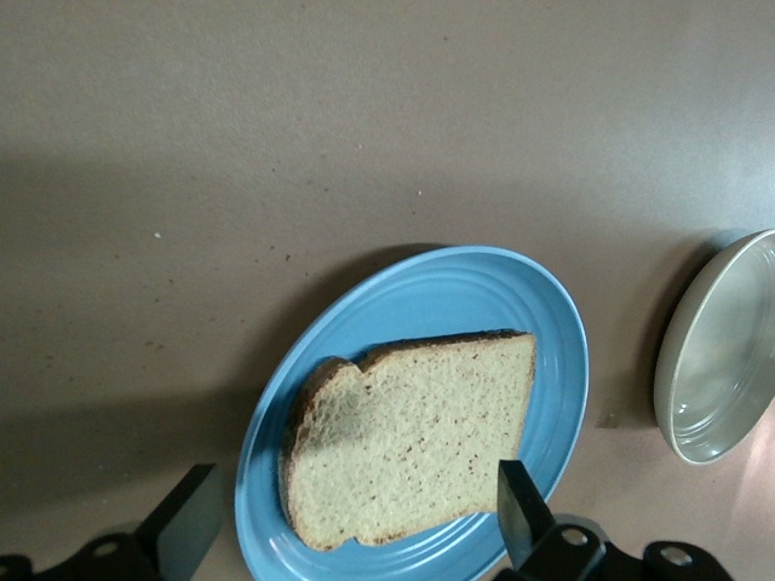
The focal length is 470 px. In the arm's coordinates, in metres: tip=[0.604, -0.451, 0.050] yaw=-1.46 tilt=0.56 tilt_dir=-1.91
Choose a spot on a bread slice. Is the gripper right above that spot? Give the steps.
Bread slice: at (400, 436)
Spot straight below the gripper: (316, 414)
Error right in the image ≈ 0.042 m
Error up in the image ≈ -0.026 m
Image right, in the arm's axes = (cos(yaw), sin(yaw)) = (cos(-1.46), sin(-1.46)) = (0.111, -0.994)
Image up, in the arm's axes = (-sin(yaw), cos(yaw)) = (0.994, 0.111)
Move = error right × image right + error up × image up = 0.042 × (0.111, -0.994) + (-0.026) × (0.994, 0.111) = (-0.021, -0.045) m
Target = tip + move = (0.604, -0.451) + (-0.021, -0.045) = (0.583, -0.496) m
Distance to move = √((-0.021)² + (-0.045)²) = 0.050 m
Lined up (within 0.02 m)? 0.050 ≥ 0.02, so no
